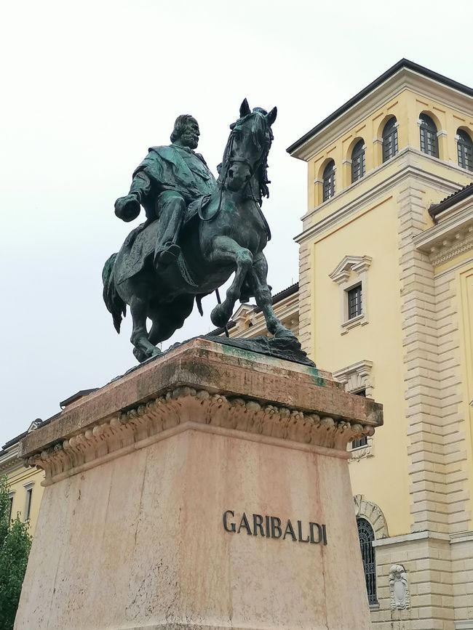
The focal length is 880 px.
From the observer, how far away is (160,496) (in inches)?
222

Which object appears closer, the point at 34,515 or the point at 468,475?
the point at 468,475

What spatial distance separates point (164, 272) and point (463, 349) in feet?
70.1

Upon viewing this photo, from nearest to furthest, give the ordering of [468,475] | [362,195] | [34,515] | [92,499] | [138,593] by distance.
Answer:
[138,593]
[92,499]
[468,475]
[362,195]
[34,515]

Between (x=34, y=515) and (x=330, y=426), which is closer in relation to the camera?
(x=330, y=426)

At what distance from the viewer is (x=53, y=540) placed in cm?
673

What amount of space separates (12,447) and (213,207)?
46.2 meters

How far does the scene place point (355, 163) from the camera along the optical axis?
33.8 m

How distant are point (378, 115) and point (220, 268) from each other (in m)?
27.2

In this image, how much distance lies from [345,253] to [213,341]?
87.1 feet

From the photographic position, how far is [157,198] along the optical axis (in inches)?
299

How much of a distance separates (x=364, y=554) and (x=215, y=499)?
77.6ft

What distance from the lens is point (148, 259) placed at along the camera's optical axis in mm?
7344

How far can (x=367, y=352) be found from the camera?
2967 centimetres

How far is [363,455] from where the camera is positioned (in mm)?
28547

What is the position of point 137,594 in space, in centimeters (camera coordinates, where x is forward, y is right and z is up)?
(544, -61, -174)

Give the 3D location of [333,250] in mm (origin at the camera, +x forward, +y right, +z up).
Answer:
(32969, 3658, 2439)

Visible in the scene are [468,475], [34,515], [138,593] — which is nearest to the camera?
[138,593]

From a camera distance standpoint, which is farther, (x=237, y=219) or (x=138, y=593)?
(x=237, y=219)

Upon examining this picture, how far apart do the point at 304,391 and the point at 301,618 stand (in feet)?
4.94

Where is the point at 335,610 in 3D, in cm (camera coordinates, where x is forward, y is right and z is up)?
(582, 66, -197)

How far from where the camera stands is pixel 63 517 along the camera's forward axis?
6.71 m

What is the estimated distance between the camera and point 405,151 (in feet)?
99.9
